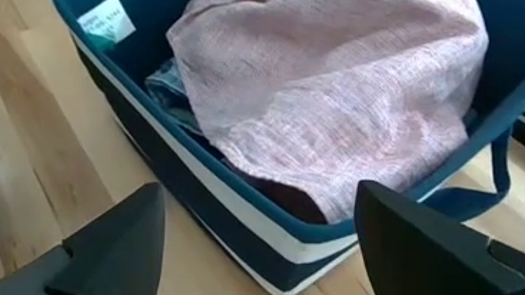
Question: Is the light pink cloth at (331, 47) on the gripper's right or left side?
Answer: right

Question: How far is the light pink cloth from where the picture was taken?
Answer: 31.2 cm

